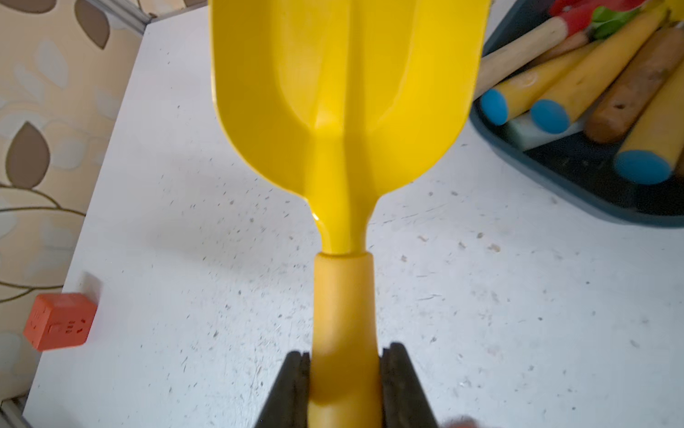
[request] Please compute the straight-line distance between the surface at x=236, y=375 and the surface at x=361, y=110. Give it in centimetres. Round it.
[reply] Roughly 34 cm.
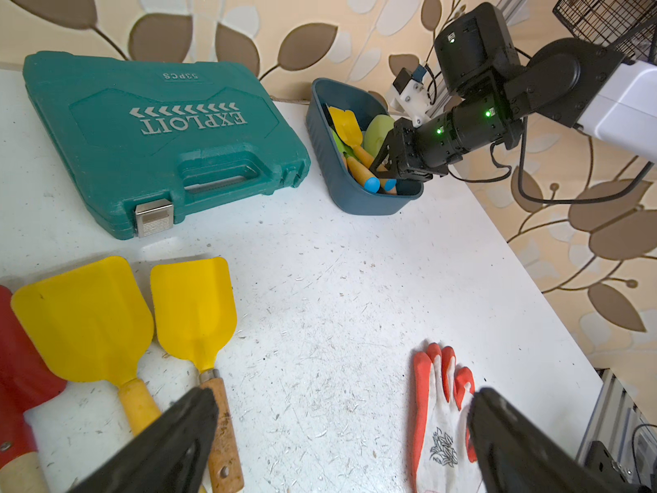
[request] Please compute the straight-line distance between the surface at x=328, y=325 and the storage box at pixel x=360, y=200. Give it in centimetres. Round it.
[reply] Roughly 18 cm.
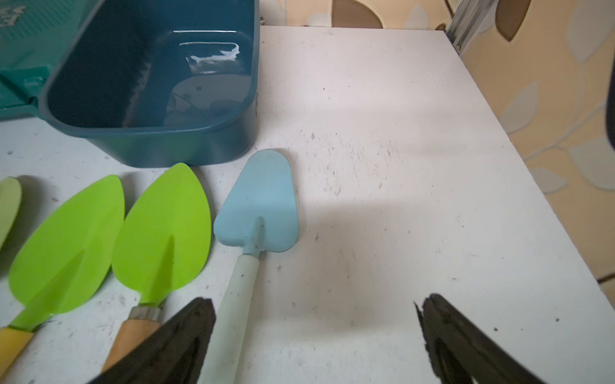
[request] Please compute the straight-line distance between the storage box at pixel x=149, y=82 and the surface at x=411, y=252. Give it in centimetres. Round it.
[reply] Roughly 36 cm.
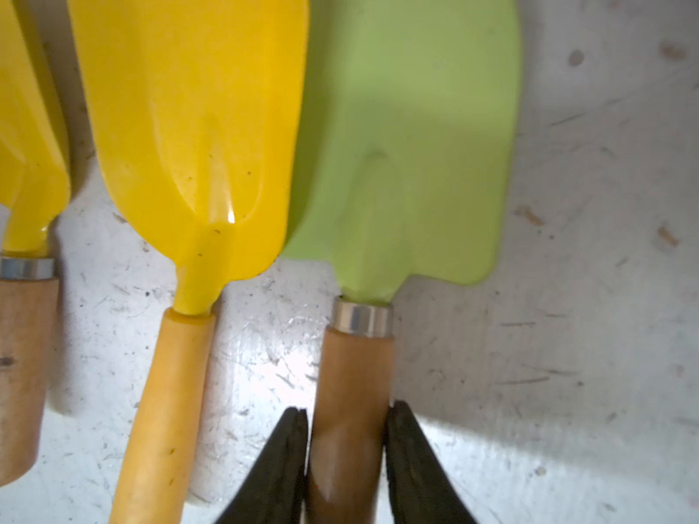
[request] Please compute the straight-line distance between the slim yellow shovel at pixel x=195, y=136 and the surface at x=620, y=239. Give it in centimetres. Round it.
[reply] Roughly 13 cm.
